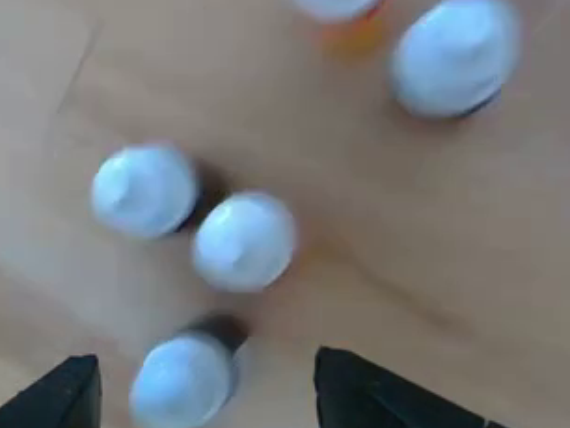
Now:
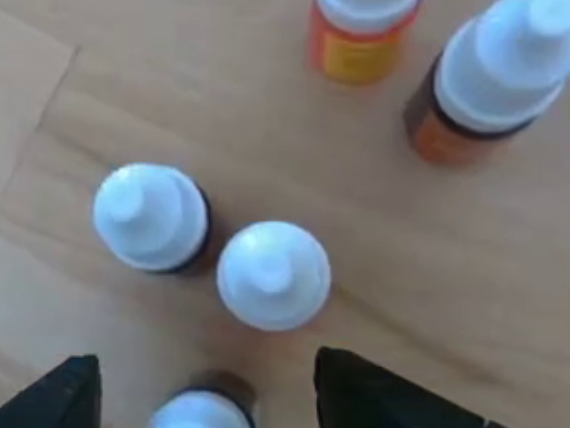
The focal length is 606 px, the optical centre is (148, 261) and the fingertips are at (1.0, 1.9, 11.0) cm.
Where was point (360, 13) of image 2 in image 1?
[327, 10]
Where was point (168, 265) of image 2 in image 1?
[157, 234]
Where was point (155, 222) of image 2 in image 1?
[140, 203]
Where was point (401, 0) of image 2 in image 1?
out of view
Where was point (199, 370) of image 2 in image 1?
[197, 315]
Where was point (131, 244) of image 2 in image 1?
[123, 220]
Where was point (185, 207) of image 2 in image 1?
[167, 188]
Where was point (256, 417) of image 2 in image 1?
[241, 357]
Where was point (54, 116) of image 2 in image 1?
[78, 89]
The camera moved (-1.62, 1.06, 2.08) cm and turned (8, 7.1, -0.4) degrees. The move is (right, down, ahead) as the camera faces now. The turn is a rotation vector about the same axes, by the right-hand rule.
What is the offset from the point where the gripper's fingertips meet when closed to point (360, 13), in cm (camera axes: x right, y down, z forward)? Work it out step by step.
In image 1: (327, 10)
Lens distortion: small
Corrected for the turn = (327, 10) rotated by (-8, -7.1, 0.4) degrees = (243, 111)
Parallax in x = 243 − 360 = -117 px
Pixels from centre = 243 − 148 = 95 px
Depth = (focal length × move right − pixels from centre × move ahead) ÷ parallax = (606 × (-1.62) − 95 × 2.08) ÷ (-117) = (-981.72 − 197.6) ÷ (-117) = -1179.32 ÷ (-117) = 10.1 cm
Right of the camera = (x − centre x) × depth ÷ focal length = (360 − 148) × 10.1 ÷ 606 = 3.5 cm
Down from the camera = (y − centre y) × depth ÷ focal length = (13 − 261) × 10.1 ÷ 606 = -4.1 cm
Offset = (right, down, depth) − fingertips = (3.5, -4.1, 10.1) − (1.0, 1.9, 11.0) = (2.5, -6.0, -0.9) cm
Is that point where the fingertips would close? no
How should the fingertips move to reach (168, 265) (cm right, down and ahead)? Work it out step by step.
In image 1: (157, 234)
Lens distortion: small
Corrected for the turn = (157, 234) rotated by (-8, -7.1, 0.4) degrees = (81, 319)
Parallax in x = 81 − 168 = -87 px
Pixels from centre = 81 − 148 = -67 px
Depth = (focal length × move right − pixels from centre × move ahead) ÷ parallax = (606 × (-1.62) − (-67) × 2.08) ÷ (-87) = (-981.72 − (-139.36)) ÷ (-87) = -842.36 ÷ (-87) = 9.7 cm
Right of the camera = (x − centre x) × depth ÷ focal length = (168 − 148) × 9.7 ÷ 606 = 0.3 cm
Down from the camera = (y − centre y) × depth ÷ focal length = (265 − 261) × 9.7 ÷ 606 = 0.1 cm
Offset = (right, down, depth) − fingertips = (0.3, 0.1, 9.7) − (1.0, 1.9, 11.0) = (-0.7, -1.8, -1.3) cm
Is that point where the fingertips would close? no
